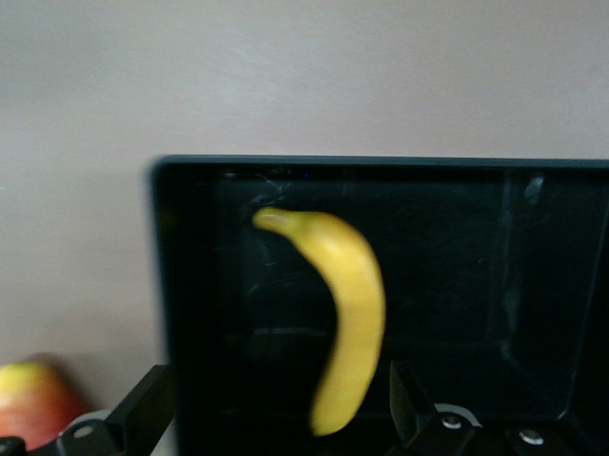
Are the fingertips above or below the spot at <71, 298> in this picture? Below
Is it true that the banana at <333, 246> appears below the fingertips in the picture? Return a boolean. False
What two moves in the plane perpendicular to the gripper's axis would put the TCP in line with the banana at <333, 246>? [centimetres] Right: 2.8 centimetres, up: 4.4 centimetres
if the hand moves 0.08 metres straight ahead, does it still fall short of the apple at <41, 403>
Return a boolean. True
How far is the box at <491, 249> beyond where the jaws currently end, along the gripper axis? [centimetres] Approximately 13.0 centimetres
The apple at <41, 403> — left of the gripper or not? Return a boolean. True
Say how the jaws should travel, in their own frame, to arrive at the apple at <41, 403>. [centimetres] Left: 19.8 centimetres, down: 8.2 centimetres, forward: 11.5 centimetres
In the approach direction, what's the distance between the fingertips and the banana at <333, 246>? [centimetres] Approximately 9.6 centimetres
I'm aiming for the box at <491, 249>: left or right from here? Right
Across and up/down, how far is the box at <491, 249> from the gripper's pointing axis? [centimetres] Right: 15.6 centimetres, up: 3.7 centimetres
